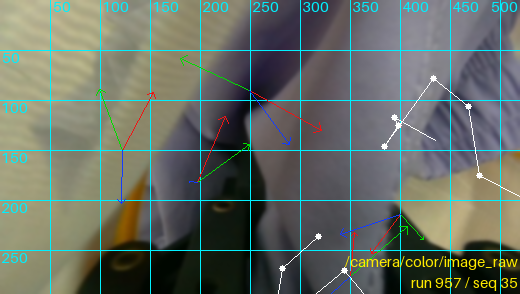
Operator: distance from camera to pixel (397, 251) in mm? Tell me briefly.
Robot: 59 mm.
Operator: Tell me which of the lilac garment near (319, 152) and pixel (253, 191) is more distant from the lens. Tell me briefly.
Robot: pixel (253, 191)
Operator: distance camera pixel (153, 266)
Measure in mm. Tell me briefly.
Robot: Roughly 59 mm from the viewpoint.
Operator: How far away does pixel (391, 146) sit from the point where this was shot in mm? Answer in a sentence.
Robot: I'd estimate 56 mm.
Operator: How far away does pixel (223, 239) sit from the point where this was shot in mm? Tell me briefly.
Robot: Estimated at 63 mm.
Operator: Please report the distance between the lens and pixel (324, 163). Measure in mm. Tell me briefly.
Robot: Depth: 61 mm.
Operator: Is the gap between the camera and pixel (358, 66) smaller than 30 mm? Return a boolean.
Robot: False
